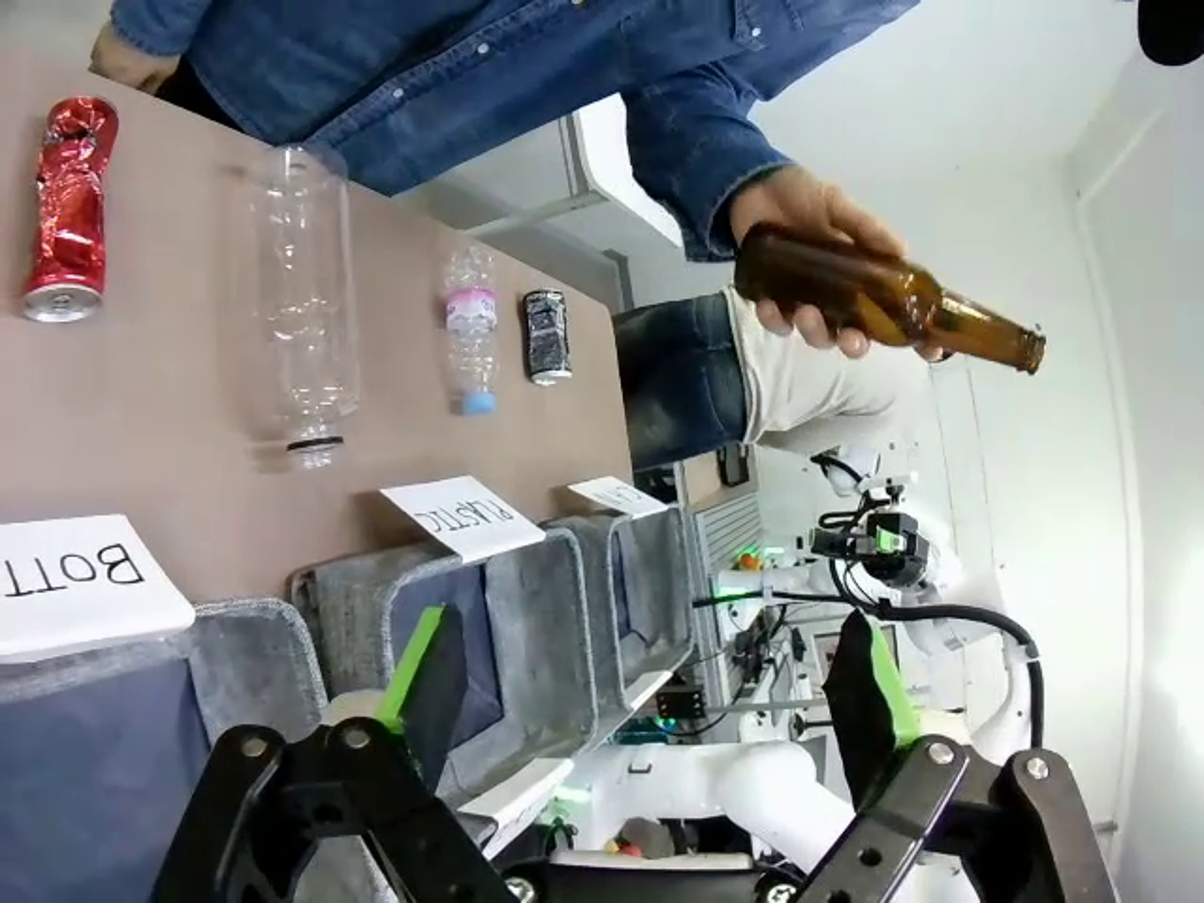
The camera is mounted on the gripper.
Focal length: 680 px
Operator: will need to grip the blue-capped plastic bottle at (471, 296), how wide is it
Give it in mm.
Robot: 47 mm
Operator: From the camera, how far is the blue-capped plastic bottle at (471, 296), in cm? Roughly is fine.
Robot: 66 cm
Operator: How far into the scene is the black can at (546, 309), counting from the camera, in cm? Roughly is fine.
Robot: 81 cm
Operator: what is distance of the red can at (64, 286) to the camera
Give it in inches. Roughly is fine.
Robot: 10 in
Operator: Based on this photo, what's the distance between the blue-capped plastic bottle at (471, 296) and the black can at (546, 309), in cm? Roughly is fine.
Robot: 17 cm
